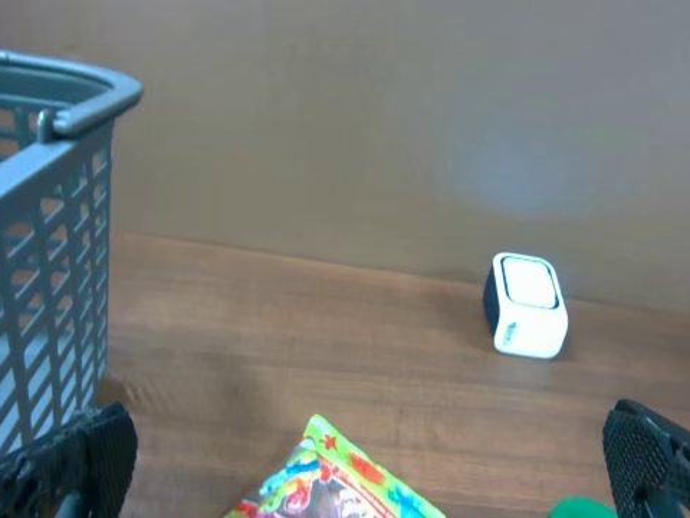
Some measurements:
At what distance from the camera does the spot at (x=262, y=220) appear? about 70.7 cm
How far is the spot at (x=94, y=94) from me, looking through this camera? about 36.0 cm
how far away is the spot at (x=407, y=128) from the camera in this shot about 62.5 cm
Estimate how far from the lens the spot at (x=337, y=445) is. about 40.2 cm
